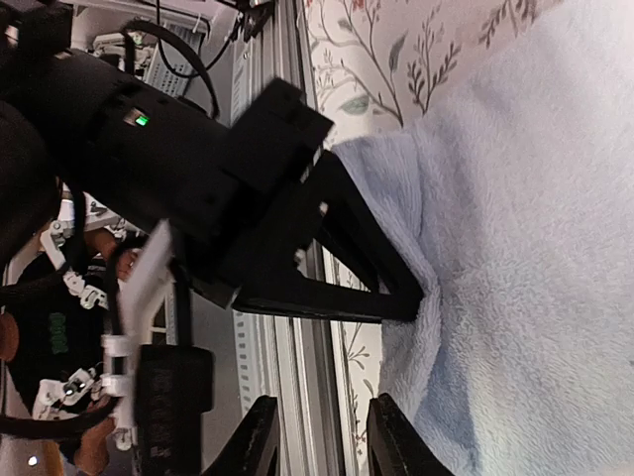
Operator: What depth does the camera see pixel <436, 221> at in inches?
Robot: 5.8
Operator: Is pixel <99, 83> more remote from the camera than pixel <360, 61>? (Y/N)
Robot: N
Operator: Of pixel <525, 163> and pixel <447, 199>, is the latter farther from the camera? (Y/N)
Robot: Y
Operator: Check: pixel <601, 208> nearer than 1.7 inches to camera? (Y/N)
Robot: N
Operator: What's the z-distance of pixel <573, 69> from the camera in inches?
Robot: 3.9
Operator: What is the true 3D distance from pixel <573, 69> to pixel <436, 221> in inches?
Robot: 3.7
